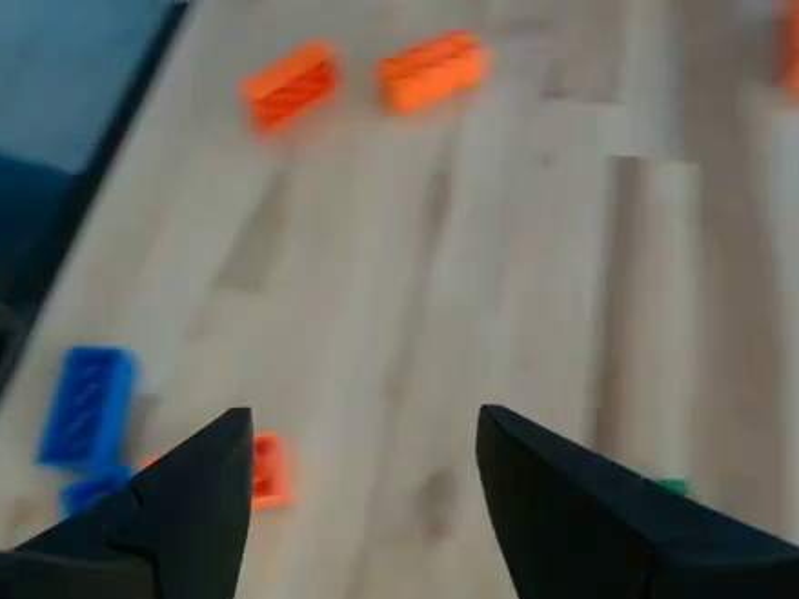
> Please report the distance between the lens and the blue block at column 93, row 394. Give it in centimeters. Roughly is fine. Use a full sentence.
Along the camera's viewing axis, the blue block at column 93, row 394 is 31 cm out.
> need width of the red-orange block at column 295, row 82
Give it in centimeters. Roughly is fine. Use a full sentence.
From the image, the width of the red-orange block at column 295, row 82 is estimated at 3 cm.
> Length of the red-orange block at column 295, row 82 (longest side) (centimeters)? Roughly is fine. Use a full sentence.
End to end, the red-orange block at column 295, row 82 spans about 7 cm.
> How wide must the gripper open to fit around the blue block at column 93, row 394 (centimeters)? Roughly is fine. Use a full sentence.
For the blue block at column 93, row 394, the width is 4 cm.
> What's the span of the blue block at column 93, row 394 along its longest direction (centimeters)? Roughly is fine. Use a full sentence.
Measured along its longest side, the blue block at column 93, row 394 is about 6 cm.
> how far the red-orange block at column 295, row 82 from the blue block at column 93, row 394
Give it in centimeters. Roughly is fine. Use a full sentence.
Between the red-orange block at column 295, row 82 and the blue block at column 93, row 394, the distance is 23 cm.
